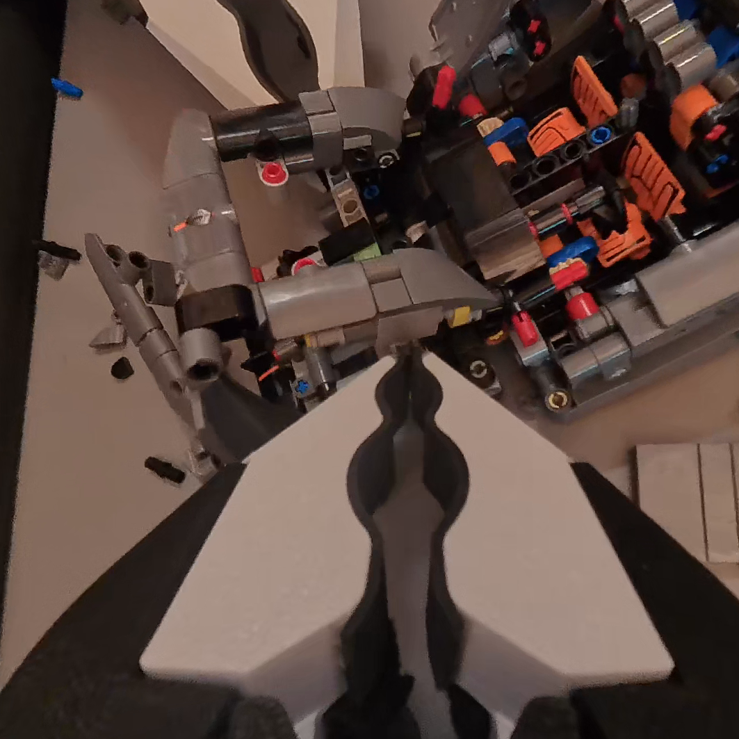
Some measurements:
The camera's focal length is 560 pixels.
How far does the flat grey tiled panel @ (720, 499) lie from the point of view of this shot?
The flat grey tiled panel @ (720, 499) sits about 141 mm away.
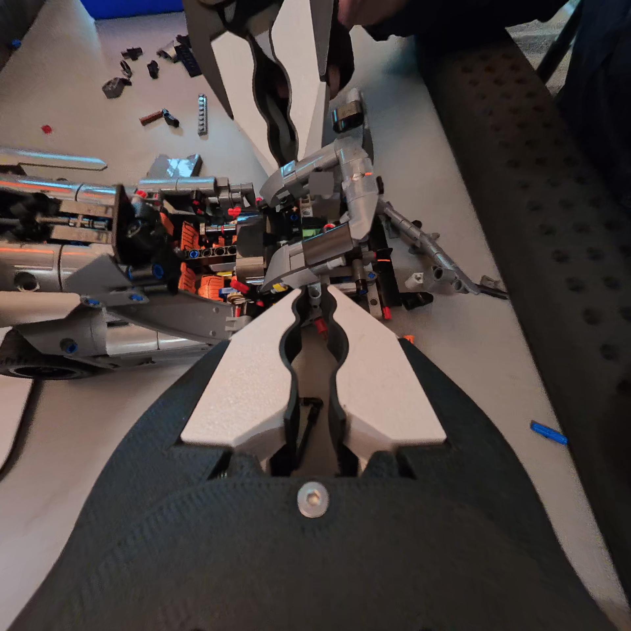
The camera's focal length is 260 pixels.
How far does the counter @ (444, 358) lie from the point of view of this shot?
The counter @ (444, 358) sits about 172 mm away.
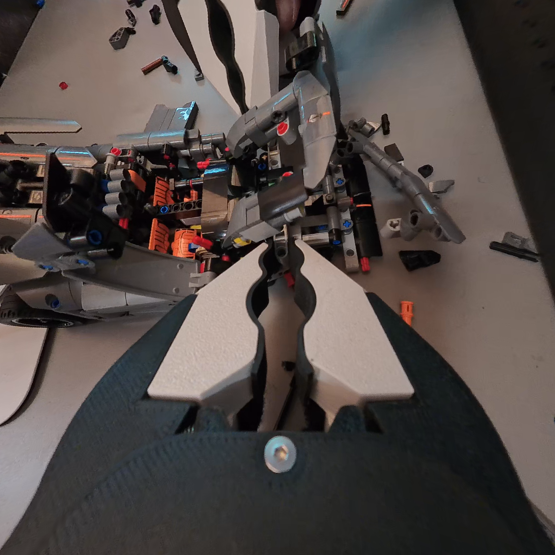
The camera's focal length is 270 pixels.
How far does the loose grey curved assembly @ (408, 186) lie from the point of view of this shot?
The loose grey curved assembly @ (408, 186) sits about 140 mm away.
